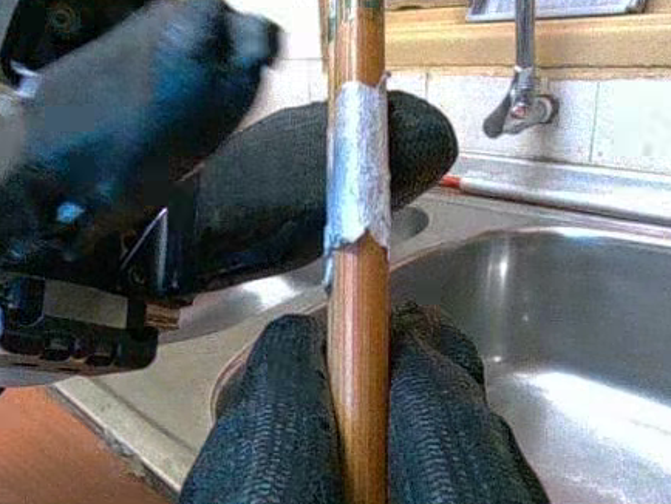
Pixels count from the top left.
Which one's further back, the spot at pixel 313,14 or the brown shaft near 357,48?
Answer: spot at pixel 313,14
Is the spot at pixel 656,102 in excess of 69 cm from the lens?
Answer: nope
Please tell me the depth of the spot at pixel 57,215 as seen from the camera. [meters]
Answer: 0.104
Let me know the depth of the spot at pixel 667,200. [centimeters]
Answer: 53.6
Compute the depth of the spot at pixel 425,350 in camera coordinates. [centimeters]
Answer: 8.1
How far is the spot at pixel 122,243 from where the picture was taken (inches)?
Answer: 5.6
